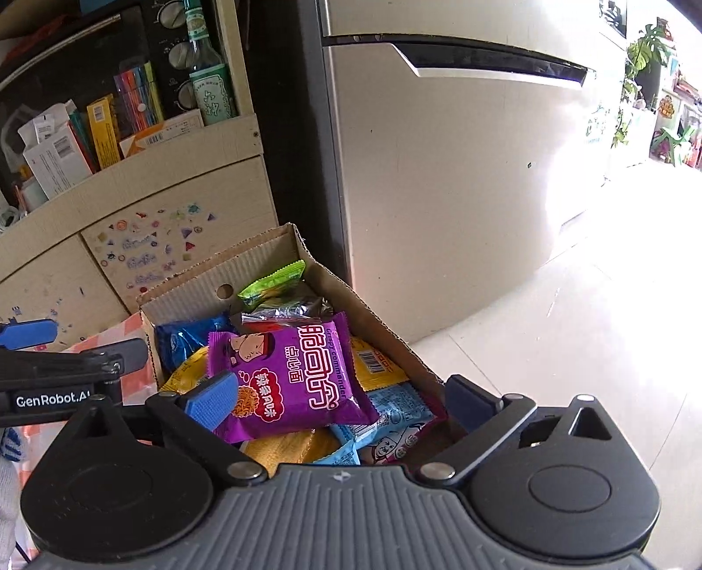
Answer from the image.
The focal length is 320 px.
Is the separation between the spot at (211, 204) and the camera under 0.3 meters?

no

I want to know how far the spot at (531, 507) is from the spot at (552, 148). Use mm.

629 millimeters

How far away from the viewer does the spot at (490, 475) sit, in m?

0.052 meters

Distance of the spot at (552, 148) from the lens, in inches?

18.1 inches

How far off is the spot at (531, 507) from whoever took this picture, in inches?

1.6 inches

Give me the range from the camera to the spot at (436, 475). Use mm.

55 millimeters

